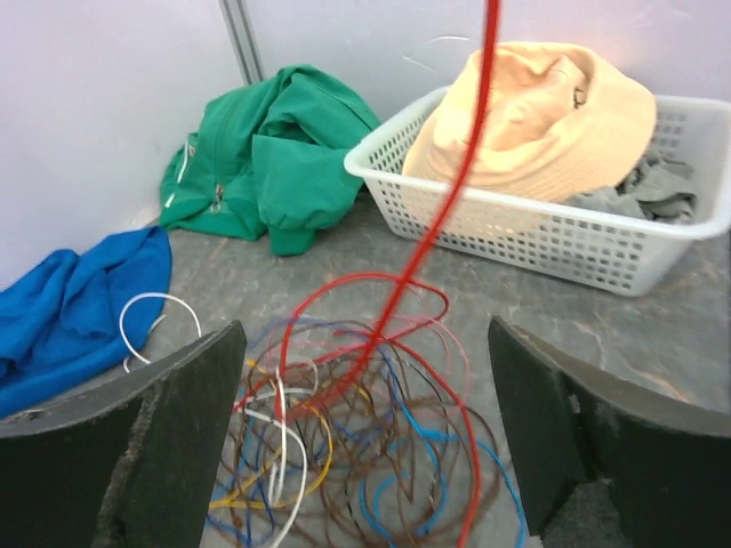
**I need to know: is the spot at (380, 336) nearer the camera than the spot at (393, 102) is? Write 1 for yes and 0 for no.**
1

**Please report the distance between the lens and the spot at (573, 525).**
89 millimeters

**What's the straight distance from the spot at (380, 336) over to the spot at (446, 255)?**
137 millimeters

